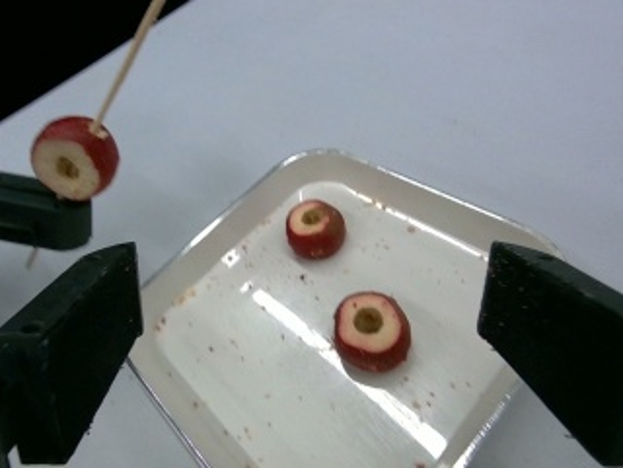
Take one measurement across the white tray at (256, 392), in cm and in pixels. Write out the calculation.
Real span ≈ 15.5 cm
Edge pixels: (167, 266), (505, 401)
Span in pixels = √((505 - 167)² + (401 - 266)²) = 364 px
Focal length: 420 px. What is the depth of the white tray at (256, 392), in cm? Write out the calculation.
Depth = focal length × real span / span in pixels = 420 × 15.5 / 364 = 17.9 cm
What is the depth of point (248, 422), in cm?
17.0
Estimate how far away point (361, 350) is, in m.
0.15
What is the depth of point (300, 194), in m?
0.24
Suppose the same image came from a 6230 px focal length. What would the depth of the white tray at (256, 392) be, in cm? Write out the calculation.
Depth = focal length × real span / span in pixels = 6230 × 15.5 / 364 = 265.3 cm
